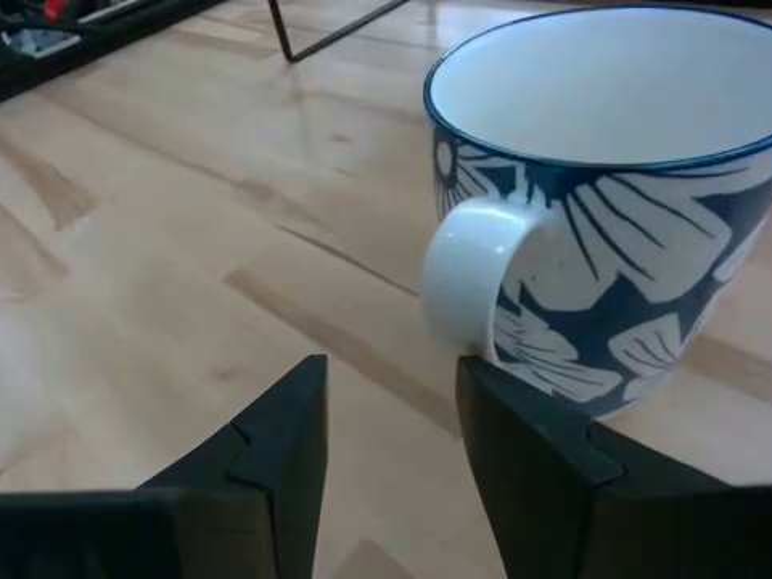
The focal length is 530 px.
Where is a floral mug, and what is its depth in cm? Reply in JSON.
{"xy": [624, 114], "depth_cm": 15.6}
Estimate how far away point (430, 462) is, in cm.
17.2
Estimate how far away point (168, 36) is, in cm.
56.6
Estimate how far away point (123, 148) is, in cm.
38.3
